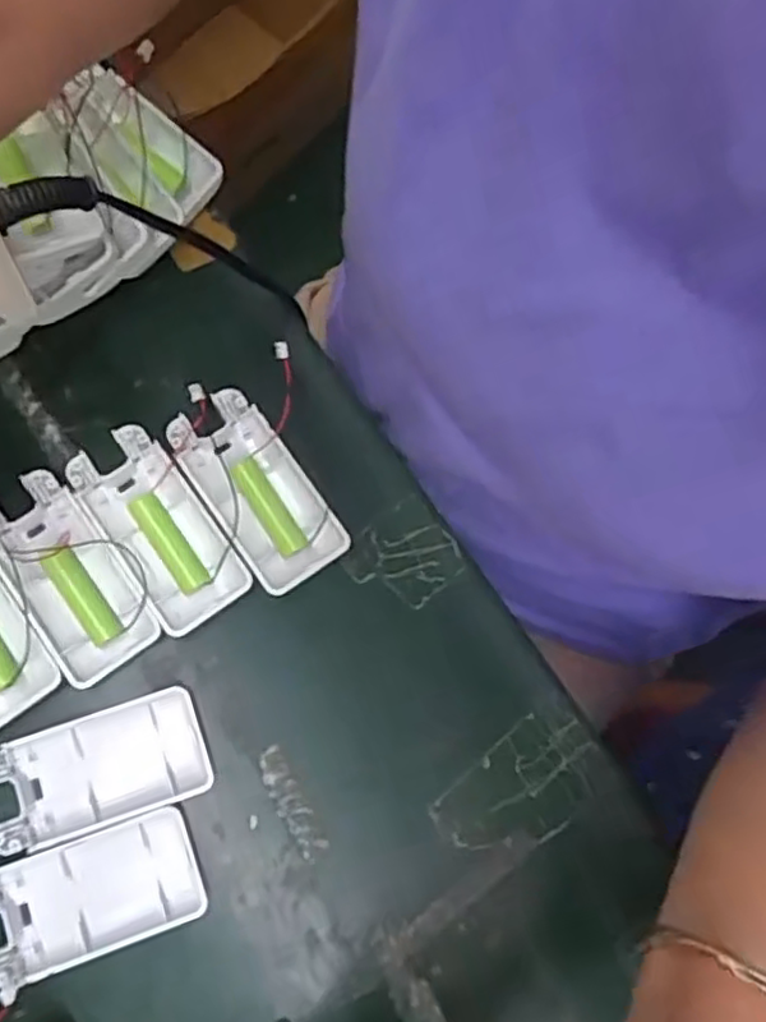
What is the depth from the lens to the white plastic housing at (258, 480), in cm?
36.1
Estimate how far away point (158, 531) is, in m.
0.347
